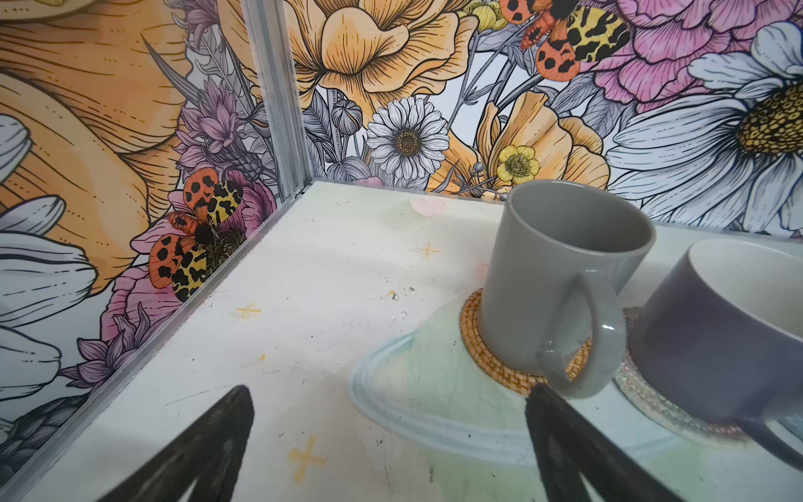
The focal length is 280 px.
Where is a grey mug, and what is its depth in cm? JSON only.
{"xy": [536, 277], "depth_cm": 16.4}
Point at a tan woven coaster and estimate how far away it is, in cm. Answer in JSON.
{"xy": [517, 380], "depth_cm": 21.0}
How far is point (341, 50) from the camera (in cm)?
39.3
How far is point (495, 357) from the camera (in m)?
0.221
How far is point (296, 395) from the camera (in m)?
0.207
